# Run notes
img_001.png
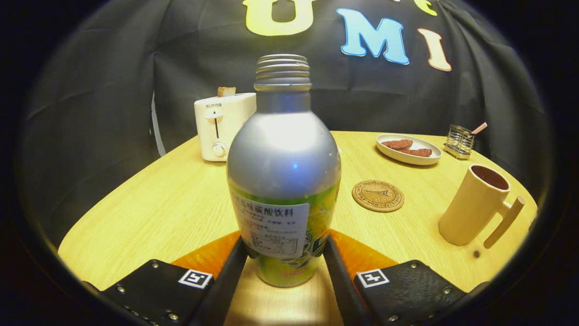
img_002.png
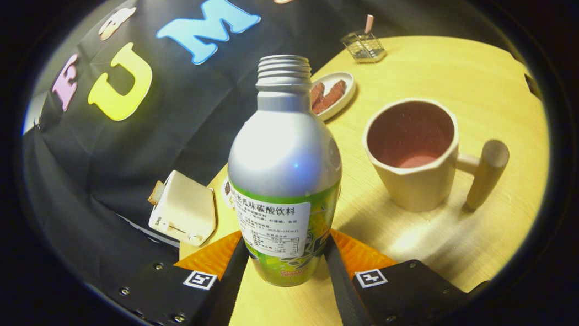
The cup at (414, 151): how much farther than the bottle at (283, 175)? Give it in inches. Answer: 3.4 inches
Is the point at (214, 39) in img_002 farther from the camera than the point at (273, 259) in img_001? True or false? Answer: True
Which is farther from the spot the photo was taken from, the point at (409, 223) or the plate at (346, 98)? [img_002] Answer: The plate at (346, 98)
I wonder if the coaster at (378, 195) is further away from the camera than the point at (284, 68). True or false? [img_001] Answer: True
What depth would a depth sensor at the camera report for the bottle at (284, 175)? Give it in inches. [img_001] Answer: 3.0 inches
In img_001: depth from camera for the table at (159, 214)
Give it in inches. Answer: 7.9 inches
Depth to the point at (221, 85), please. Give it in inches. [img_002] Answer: 22.5 inches
